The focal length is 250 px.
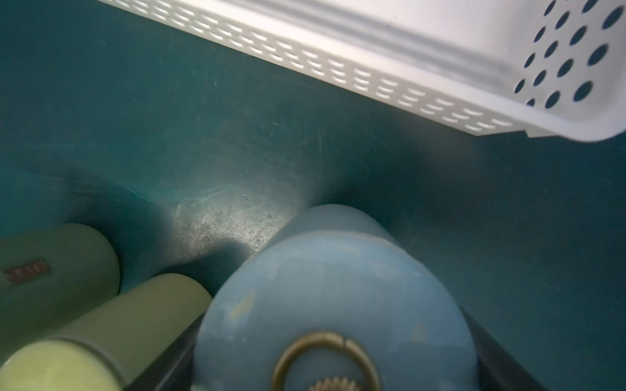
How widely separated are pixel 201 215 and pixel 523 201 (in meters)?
0.242

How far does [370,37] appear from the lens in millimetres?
176

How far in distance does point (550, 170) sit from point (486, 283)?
87 millimetres

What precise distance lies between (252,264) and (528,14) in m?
0.231

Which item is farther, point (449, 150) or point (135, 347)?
point (449, 150)

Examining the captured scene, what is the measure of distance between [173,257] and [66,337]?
8.4 centimetres

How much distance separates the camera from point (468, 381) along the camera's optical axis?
6.9cm

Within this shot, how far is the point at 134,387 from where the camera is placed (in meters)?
0.063

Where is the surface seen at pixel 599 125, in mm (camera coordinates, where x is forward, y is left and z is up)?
(93, -113, 26)

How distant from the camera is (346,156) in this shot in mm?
187

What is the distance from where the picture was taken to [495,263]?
180mm

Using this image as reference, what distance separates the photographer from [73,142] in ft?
0.693

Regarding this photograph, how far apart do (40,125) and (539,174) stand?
1.281ft

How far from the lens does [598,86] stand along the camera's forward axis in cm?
9.7

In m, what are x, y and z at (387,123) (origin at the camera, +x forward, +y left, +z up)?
(0.181, -0.055, 0.050)

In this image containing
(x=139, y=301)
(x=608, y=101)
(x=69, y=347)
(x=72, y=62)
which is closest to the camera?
(x=608, y=101)

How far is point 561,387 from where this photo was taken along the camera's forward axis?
182mm

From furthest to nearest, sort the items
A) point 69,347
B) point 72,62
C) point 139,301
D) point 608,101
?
point 72,62 > point 139,301 > point 69,347 > point 608,101

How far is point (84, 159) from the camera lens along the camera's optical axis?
0.211 metres

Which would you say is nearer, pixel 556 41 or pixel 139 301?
pixel 556 41

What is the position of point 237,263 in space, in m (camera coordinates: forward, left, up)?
(0.203, 0.059, -0.050)

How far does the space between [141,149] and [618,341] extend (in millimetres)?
381
